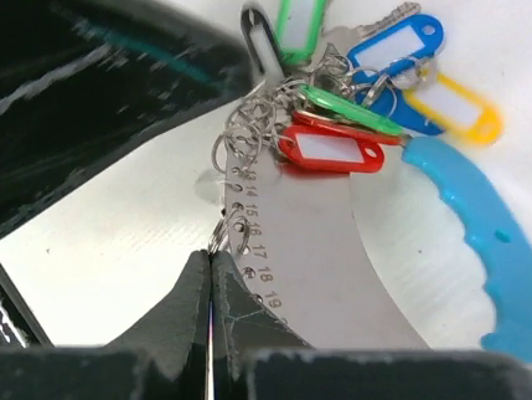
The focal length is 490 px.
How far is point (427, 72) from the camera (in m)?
0.23
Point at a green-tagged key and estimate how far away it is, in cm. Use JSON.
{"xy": [319, 97], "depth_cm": 21.0}
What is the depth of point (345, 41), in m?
0.24
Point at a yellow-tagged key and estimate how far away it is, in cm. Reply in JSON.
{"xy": [448, 103], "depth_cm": 22.7}
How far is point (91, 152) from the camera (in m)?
0.10
